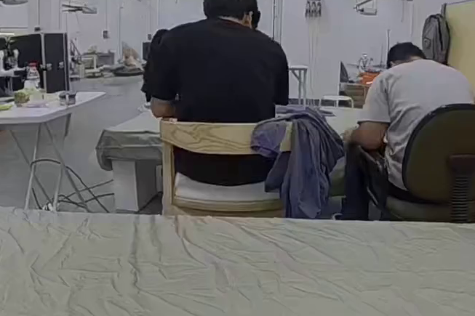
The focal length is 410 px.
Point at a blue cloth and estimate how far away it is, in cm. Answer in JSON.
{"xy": [302, 174], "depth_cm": 125.6}
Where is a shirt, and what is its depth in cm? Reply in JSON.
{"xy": [219, 70], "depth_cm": 125.0}
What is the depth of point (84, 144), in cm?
395.8
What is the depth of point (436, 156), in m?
1.295
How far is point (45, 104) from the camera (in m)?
1.562
